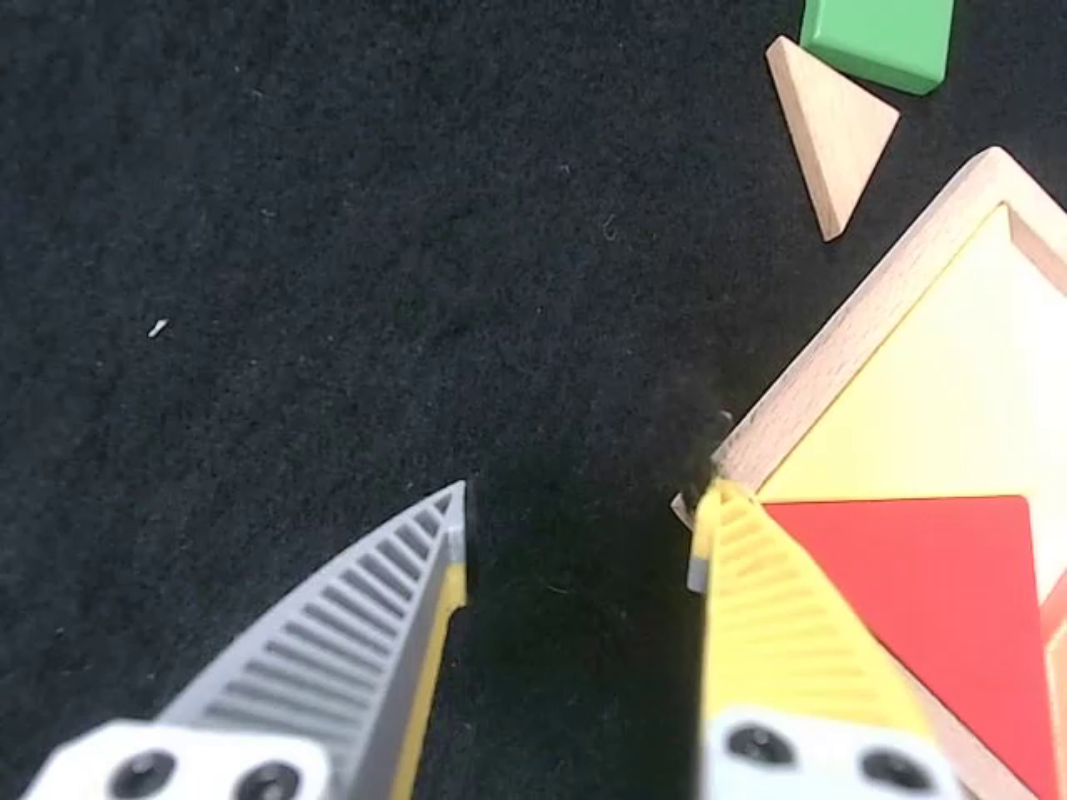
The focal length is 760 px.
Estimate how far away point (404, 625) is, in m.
0.098
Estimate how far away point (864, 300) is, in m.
0.174
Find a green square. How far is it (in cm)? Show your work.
Location: (877, 32)
Opposite edges: (804, 48), (947, 48)
Span in pixels = 947 - 804 = 143 px
Real span ≈ 3.6 cm
Depth = focal length × real span / span in pixels = 760 × 3.6 / 143 = 19.1 cm
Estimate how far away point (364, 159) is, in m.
0.163
